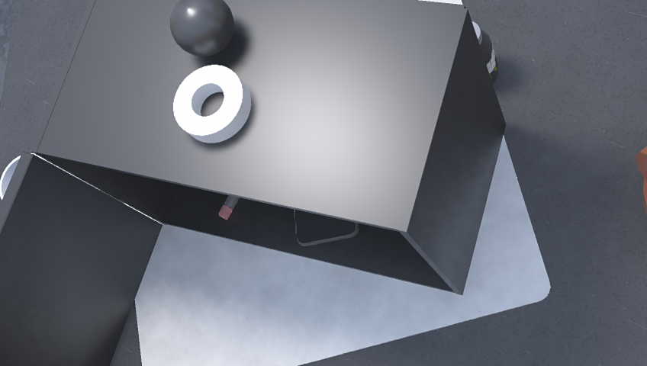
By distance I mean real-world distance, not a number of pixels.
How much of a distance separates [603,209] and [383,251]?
0.767 feet

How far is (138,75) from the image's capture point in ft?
2.580

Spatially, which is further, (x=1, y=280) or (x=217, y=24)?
(x=1, y=280)

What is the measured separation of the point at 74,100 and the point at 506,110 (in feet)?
1.514

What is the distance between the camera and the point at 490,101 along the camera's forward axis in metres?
0.836

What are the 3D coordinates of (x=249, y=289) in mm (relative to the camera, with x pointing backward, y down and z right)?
(-961, 122, -85)

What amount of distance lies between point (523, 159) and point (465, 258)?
0.135 metres

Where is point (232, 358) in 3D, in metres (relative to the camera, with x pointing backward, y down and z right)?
(-0.941, 0.198, -0.102)

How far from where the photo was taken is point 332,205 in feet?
2.230

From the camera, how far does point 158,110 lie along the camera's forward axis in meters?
0.766

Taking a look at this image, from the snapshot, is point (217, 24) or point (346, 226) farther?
point (346, 226)

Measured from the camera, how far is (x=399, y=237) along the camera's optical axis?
915mm

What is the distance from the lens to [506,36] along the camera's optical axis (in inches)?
37.80

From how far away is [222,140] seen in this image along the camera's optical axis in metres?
0.733

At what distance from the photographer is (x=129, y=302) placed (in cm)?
99.3

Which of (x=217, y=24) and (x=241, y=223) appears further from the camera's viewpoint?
(x=241, y=223)

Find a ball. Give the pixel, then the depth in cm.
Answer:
(201, 26), 71.8 cm

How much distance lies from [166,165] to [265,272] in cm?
25.8
